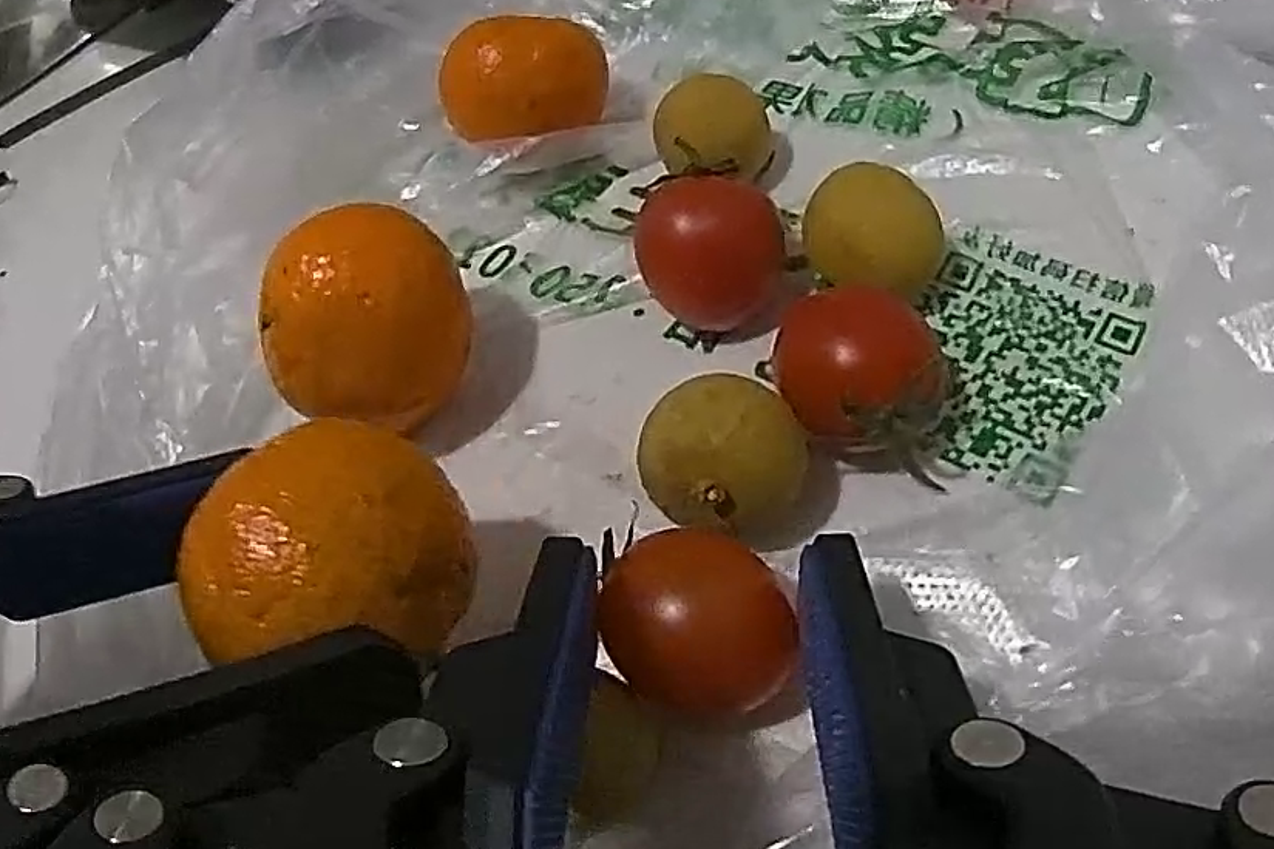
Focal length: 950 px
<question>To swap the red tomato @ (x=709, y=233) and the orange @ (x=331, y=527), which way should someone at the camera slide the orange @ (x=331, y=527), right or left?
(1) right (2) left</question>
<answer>(1)</answer>
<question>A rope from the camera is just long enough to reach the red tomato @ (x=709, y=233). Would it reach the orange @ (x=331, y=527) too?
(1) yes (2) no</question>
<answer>(1)</answer>
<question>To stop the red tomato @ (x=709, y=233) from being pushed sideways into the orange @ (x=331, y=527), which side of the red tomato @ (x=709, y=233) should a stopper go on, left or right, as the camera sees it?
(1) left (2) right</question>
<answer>(1)</answer>
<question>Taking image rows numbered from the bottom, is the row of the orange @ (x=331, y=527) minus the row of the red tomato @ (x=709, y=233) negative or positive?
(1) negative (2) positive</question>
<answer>(1)</answer>
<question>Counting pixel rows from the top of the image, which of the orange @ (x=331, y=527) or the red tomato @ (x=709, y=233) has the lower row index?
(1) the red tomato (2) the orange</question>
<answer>(1)</answer>
